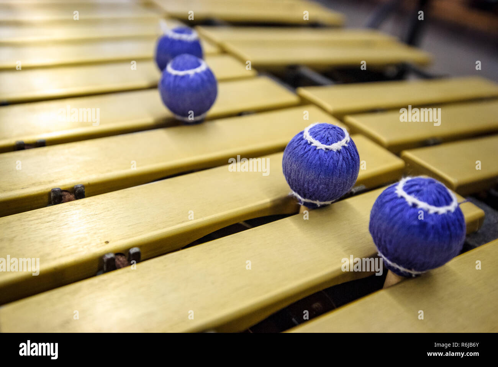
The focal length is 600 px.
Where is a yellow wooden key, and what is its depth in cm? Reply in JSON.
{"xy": [325, 54], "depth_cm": 43.8}
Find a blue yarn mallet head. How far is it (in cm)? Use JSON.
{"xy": [416, 225], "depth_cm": 20.4}
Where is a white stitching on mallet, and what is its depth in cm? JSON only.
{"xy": [425, 204], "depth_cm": 20.4}
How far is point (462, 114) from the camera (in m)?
0.361
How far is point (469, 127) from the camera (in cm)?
34.4
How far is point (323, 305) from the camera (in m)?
0.247
